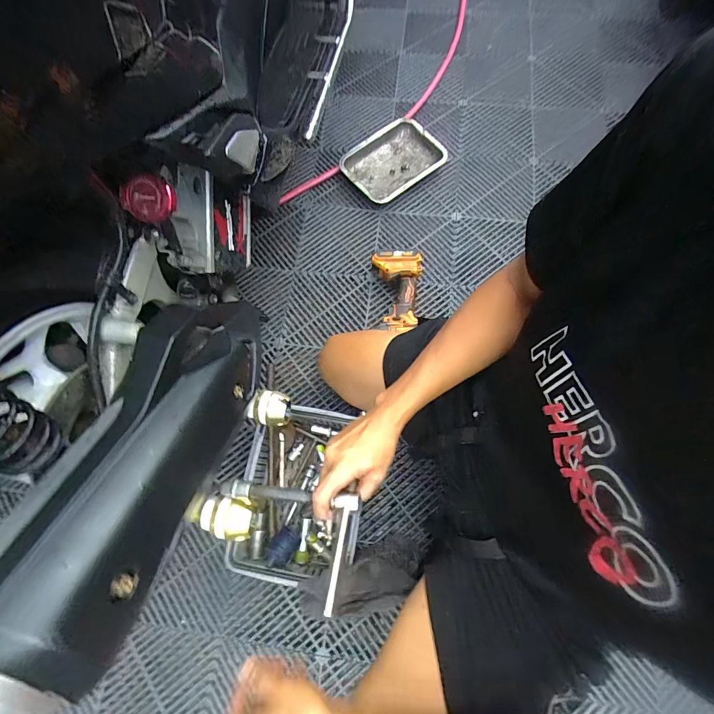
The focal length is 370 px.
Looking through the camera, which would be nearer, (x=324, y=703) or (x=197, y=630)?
(x=324, y=703)

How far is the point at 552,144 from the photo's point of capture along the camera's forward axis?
3.366ft

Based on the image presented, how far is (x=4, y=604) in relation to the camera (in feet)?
0.742

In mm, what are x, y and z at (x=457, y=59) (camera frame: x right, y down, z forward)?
(307, -906, 1122)

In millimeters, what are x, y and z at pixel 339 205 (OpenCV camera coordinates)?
(-48, -404, 982)

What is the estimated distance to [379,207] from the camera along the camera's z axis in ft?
3.197

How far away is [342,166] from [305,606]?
1.031 meters

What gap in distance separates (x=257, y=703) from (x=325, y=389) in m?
0.540

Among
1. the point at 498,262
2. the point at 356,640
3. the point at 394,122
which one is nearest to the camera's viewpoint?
the point at 356,640

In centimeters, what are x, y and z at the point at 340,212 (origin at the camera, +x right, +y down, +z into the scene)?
(-4.4, -38.4, 97.7)

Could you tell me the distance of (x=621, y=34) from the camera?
102.2 centimetres

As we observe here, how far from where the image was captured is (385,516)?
0.757 m

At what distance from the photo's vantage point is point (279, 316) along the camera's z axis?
899 mm

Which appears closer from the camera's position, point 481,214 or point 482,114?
point 481,214

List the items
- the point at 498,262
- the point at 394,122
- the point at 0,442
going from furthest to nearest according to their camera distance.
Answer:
the point at 394,122, the point at 498,262, the point at 0,442

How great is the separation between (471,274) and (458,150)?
1.294 ft

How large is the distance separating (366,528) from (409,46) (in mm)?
1386

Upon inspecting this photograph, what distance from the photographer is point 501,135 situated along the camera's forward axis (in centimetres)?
105.0

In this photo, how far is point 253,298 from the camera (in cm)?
91.6

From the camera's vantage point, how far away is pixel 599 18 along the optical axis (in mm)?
1042

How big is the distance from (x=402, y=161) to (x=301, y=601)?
108.0 centimetres

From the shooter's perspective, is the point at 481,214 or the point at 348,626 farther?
the point at 481,214

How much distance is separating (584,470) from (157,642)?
84.2 cm
